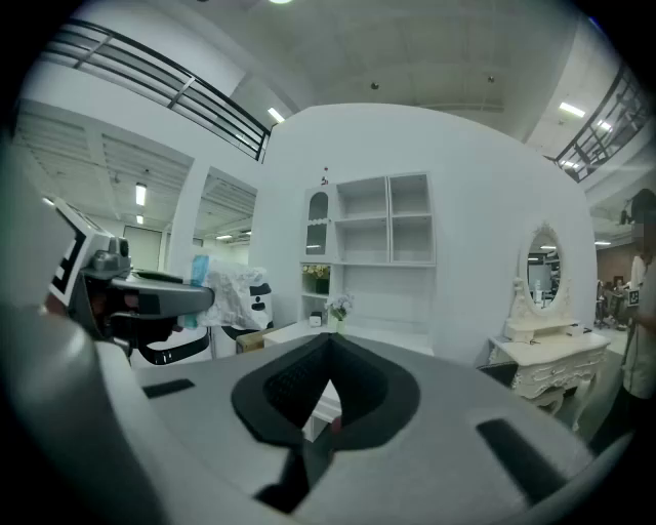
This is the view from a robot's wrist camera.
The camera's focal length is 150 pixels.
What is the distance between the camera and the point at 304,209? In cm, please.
127.2cm

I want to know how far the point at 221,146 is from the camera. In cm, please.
149.6cm

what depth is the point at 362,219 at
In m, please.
1.067m

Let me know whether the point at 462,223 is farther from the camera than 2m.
no

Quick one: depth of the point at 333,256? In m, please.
1.133m

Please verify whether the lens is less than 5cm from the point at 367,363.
no

